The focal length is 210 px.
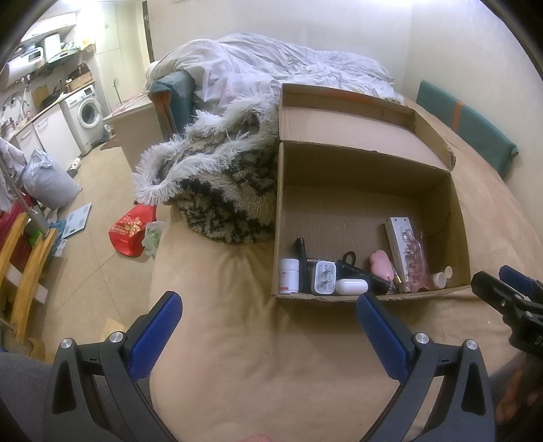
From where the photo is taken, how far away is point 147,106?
0.56m

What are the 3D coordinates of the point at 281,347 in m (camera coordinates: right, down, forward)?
(0.015, 0.143, 0.228)

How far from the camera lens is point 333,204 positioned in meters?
0.32

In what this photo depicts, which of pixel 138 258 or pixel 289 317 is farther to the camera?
pixel 138 258

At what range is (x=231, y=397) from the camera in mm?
186

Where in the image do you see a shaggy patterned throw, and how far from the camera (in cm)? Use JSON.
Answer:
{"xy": [220, 190], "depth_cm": 28.9}

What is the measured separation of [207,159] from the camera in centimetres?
30.7

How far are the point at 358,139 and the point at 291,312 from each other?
252mm

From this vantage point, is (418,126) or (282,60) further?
(282,60)

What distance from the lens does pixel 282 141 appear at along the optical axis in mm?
241

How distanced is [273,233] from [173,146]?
26.2cm

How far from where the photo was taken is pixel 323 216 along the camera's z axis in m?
0.32

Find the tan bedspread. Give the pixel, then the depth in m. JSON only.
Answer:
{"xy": [237, 340], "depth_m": 0.233}

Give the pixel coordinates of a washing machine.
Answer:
(86,114)

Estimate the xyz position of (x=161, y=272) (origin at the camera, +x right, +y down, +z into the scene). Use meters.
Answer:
(-0.171, 0.066, 0.296)

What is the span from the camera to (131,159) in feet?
2.51

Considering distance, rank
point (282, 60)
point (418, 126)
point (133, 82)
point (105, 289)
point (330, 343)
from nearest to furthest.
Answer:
point (330, 343) → point (418, 126) → point (105, 289) → point (282, 60) → point (133, 82)

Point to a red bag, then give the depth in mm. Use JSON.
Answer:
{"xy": [130, 231], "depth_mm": 821}

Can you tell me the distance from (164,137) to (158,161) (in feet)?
0.65

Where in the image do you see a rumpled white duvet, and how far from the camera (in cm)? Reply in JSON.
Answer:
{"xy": [271, 61], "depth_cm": 100.3}

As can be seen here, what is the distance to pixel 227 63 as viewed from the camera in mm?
469

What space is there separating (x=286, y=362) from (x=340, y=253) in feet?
0.56
